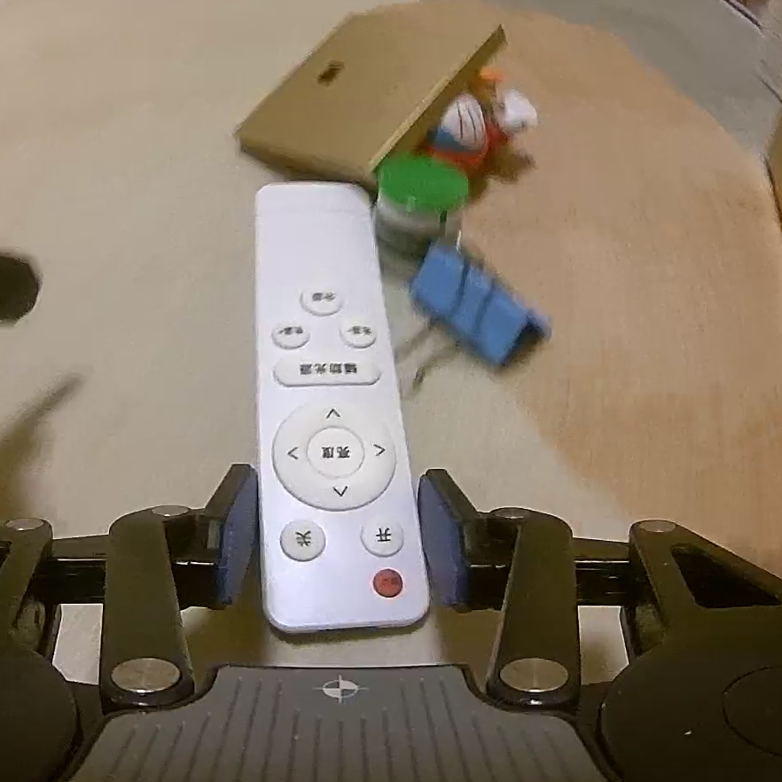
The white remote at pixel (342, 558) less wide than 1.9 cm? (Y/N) N
